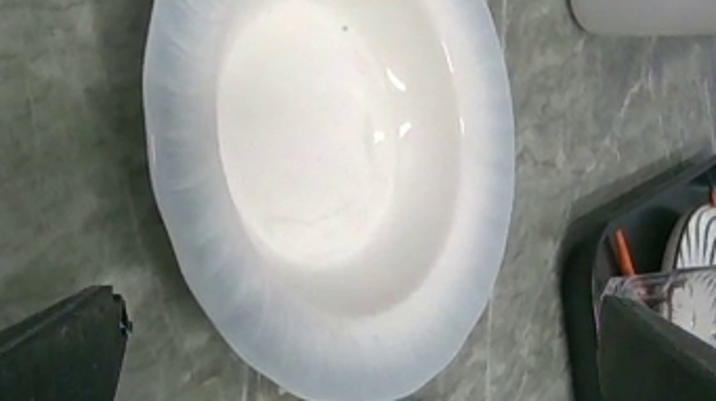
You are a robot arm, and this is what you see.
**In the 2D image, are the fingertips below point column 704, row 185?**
Yes.

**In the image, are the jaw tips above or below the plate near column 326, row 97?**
In the image, the jaw tips are below the plate near column 326, row 97.

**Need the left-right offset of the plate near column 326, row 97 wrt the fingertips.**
Roughly 0.019m to the left.

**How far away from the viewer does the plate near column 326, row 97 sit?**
It's about 0.294m away.

